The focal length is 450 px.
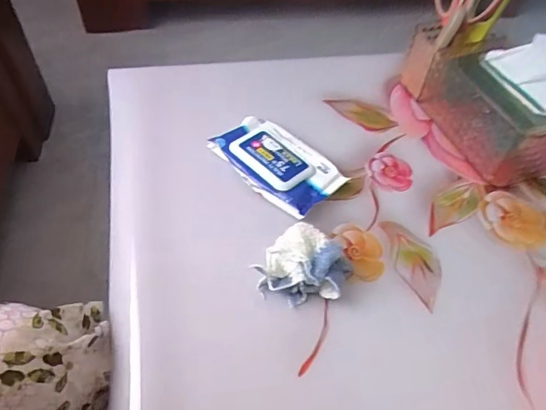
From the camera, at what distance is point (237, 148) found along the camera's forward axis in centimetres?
53.7

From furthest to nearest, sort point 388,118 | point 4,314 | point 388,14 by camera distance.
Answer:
point 388,14, point 388,118, point 4,314

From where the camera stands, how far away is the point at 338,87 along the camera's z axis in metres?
0.745

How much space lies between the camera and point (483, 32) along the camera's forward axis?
0.607 metres

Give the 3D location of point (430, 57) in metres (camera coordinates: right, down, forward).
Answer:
(0.212, -0.198, 0.609)

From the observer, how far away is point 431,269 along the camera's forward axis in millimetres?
475

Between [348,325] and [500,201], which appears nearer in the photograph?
[500,201]

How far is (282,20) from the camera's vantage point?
1.470 metres

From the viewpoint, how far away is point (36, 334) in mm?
368

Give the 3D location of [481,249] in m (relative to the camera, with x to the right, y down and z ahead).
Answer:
(0.229, 0.049, 0.499)

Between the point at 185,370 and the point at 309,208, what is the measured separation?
1.508 feet

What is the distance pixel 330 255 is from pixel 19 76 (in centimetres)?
90.5

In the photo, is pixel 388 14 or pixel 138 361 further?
pixel 388 14

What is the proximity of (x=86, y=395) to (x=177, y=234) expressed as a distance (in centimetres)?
37.5

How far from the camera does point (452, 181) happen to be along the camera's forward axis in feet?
1.829

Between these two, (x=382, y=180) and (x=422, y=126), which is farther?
(x=422, y=126)

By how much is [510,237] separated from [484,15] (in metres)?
0.294

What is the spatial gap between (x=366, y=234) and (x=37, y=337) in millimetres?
332

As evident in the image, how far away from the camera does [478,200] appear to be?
540mm

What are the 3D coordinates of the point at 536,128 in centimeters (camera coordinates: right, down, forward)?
(29.5, -8.6, 50.8)

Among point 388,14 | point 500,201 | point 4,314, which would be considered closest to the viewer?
point 4,314

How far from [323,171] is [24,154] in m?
0.865

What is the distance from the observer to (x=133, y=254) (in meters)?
0.742
